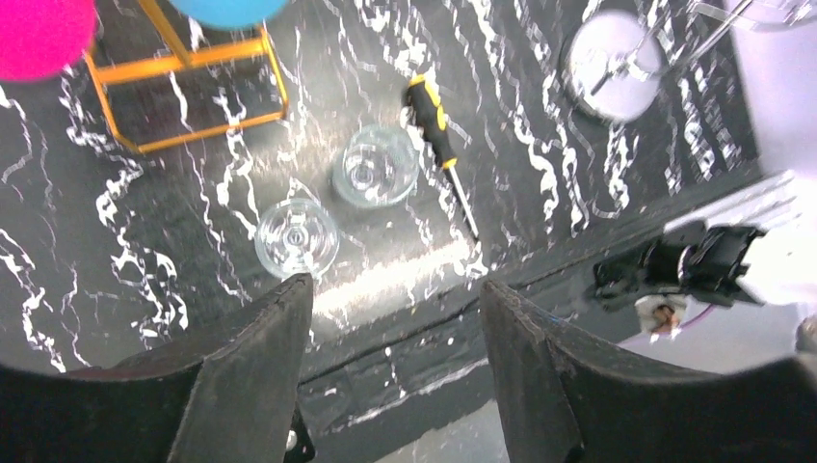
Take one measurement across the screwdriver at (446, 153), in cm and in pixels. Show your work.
Physical size ≈ 17.6 cm
Endpoints: (414, 78), (474, 219)
Size in the image = √((474 - 414)² + (219 - 78)²) = 153 px
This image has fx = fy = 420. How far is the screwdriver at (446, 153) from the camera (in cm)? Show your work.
Depth = focal length × physical size / size in the image = 420 × 17.6 / 153 = 48.3 cm
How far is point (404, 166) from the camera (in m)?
0.368
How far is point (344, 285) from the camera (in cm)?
46.4
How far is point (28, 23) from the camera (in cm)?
20.4
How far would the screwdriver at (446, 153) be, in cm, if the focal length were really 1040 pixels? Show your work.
Depth = focal length × physical size / size in the image = 1040 × 17.6 / 153 = 119.6 cm
